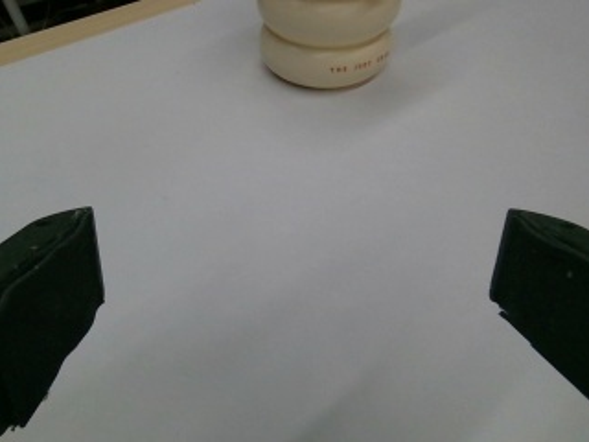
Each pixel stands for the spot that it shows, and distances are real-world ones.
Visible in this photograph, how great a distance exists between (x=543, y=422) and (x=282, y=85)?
258 millimetres

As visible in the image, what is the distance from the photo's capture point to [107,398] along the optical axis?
159 millimetres

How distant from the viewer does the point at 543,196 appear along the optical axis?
0.786ft

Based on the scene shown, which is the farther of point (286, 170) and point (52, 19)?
point (52, 19)

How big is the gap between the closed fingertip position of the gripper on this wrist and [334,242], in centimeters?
10.4

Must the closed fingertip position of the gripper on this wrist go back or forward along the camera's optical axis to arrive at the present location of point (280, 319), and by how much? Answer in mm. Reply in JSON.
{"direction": "forward", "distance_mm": 73}

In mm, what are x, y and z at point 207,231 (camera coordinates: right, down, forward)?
(-48, 6, 217)

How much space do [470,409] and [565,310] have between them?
0.348 feet

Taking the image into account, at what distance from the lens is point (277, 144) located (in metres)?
0.264

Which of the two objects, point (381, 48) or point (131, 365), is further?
point (381, 48)

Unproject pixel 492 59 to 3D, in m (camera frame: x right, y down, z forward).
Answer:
(0.162, -0.132, 0.337)

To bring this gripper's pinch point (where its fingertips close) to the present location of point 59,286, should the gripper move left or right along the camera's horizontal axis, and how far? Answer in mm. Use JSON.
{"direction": "left", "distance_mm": 47}

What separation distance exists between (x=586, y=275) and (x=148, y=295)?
17.1 centimetres

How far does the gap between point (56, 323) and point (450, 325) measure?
0.540ft

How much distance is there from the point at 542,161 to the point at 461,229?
85 millimetres

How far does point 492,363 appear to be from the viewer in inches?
6.90

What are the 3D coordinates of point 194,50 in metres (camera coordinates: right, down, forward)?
(-0.088, -0.149, 0.343)

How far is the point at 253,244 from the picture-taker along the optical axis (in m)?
0.212

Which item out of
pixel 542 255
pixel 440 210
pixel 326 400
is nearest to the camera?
pixel 542 255

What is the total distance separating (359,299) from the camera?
19.3 cm

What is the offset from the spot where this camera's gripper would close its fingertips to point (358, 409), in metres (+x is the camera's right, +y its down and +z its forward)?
(0.023, 0.073, 0.049)

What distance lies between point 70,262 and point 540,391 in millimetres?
182

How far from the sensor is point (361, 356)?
0.575ft

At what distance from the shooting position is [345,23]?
0.849 feet

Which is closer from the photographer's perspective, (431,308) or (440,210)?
(431,308)

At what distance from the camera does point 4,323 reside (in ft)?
0.192

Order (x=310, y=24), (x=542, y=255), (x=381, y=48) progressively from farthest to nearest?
1. (x=381, y=48)
2. (x=310, y=24)
3. (x=542, y=255)
